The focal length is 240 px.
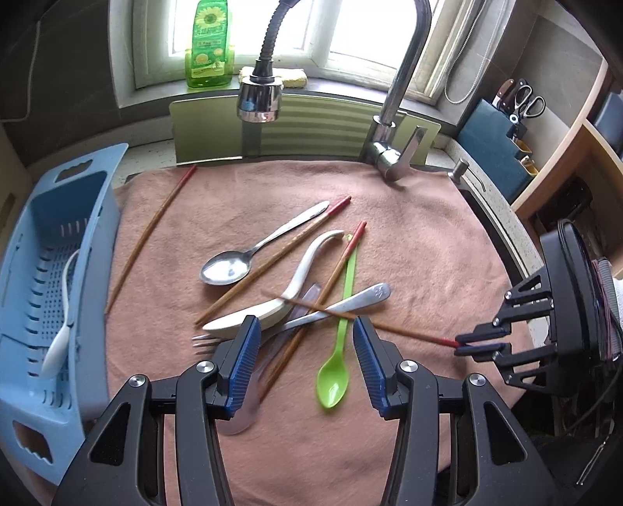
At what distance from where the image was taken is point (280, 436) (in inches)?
5.74

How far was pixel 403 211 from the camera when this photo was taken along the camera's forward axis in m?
0.302

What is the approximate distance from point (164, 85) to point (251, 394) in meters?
0.546

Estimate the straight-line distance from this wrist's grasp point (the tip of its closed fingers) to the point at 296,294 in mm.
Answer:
71

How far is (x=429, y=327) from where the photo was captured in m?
0.217

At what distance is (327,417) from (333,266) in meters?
0.141

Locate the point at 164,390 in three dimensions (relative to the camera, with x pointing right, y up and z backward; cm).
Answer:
(-4.8, -4.4, -6.1)

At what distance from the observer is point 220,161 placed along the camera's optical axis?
33.8 cm

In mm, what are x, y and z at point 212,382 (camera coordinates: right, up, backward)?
(-31, -41, -67)

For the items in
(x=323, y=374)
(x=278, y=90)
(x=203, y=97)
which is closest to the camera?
(x=323, y=374)

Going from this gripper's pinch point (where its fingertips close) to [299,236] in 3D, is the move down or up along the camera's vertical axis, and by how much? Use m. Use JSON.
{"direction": "up", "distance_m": 0.057}

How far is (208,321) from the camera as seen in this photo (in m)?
0.185

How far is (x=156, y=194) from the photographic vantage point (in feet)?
0.824

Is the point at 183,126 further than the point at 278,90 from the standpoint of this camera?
Yes

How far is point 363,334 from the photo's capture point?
100 mm

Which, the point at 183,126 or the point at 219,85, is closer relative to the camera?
the point at 183,126

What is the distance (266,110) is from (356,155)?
0.235 meters

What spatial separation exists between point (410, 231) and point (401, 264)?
2.34 inches

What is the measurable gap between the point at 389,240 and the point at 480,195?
414 millimetres

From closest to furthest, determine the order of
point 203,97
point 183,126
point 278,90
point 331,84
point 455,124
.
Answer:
1. point 278,90
2. point 183,126
3. point 203,97
4. point 331,84
5. point 455,124

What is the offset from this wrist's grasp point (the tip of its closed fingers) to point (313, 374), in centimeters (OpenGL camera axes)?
(0.5, -5.8, -4.7)

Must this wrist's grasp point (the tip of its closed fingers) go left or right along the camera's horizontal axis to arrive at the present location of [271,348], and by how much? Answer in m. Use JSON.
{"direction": "left", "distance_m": 0.029}

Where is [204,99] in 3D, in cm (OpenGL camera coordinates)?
(-14.0, 21.6, -25.1)

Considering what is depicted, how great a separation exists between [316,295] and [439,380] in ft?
0.492

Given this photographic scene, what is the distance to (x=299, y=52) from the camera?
0.383 meters

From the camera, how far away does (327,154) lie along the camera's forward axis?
0.391m

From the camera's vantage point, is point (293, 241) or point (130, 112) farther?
point (130, 112)
